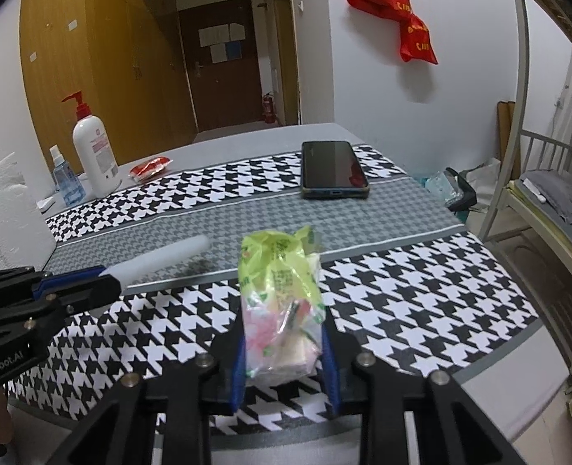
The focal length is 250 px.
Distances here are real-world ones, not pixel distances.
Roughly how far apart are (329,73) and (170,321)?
4.400 feet

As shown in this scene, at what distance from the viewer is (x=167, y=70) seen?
85.73 inches

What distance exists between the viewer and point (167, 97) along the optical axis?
7.169 ft

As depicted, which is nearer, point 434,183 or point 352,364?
point 352,364

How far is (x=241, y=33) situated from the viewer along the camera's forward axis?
272.3 cm

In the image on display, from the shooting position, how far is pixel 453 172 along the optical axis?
4.363ft

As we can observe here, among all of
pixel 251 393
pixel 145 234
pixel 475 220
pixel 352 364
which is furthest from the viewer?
pixel 475 220

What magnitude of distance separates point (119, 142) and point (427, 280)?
170.4 cm

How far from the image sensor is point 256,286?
0.347 feet

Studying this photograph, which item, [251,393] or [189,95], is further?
[189,95]

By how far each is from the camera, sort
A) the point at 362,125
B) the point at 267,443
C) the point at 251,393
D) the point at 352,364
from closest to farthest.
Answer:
the point at 352,364, the point at 267,443, the point at 251,393, the point at 362,125

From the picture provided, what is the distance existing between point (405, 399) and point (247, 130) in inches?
138.44

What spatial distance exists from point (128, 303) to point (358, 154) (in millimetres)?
359

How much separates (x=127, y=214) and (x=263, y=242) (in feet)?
0.888

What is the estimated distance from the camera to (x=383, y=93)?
3.782 ft

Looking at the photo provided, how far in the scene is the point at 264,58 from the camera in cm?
302.2

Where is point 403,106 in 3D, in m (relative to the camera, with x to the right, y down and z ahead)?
(0.670, -0.728, 1.208)

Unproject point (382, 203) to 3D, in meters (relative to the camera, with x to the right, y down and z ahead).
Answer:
(0.104, -0.032, 0.259)

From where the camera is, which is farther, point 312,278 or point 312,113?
point 312,113

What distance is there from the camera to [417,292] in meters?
0.165

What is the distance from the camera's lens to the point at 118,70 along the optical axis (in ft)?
3.764

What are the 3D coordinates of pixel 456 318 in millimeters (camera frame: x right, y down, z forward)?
(122, 59, 142)

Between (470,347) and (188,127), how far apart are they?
11.532 ft
